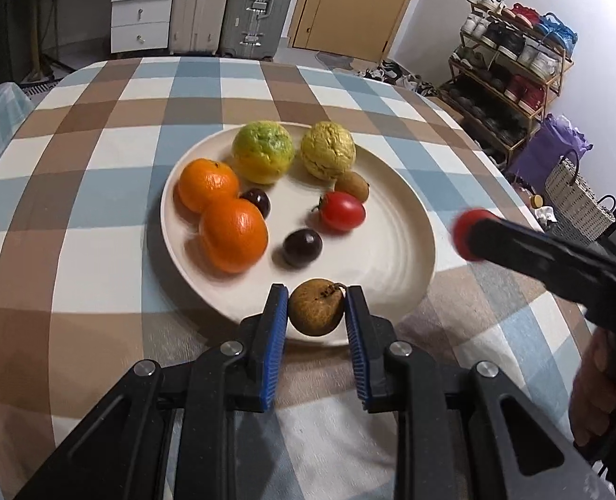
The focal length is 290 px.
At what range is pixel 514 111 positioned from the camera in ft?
4.366

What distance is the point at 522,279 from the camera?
289 millimetres

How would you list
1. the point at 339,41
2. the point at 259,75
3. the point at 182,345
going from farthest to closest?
the point at 339,41
the point at 259,75
the point at 182,345

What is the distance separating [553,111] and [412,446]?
2075mm

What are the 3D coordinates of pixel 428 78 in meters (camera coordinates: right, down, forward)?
(1.096, -1.532, 2.106)

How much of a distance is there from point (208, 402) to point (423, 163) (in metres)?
0.398

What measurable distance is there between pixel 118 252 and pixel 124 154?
12.1cm

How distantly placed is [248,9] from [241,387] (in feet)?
6.426

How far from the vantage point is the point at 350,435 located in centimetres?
15.7

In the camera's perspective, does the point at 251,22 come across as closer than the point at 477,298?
No

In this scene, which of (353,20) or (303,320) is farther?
(353,20)

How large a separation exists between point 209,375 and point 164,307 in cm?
12.7

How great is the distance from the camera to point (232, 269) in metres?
0.183

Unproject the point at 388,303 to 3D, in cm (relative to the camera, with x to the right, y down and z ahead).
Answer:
(6.0, 4.1, 20.8)

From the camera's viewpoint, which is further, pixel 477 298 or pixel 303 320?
pixel 477 298

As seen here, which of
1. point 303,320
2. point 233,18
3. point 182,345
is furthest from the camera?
point 233,18

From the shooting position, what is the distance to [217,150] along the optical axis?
0.247 meters

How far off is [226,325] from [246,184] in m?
0.128

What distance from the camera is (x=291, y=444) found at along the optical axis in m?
0.146

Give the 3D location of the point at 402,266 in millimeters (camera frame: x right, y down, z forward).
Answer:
(80, 15, 238)

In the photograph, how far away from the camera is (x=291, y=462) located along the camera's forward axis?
0.139m

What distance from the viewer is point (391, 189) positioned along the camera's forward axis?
282mm

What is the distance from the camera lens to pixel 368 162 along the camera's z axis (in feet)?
0.954
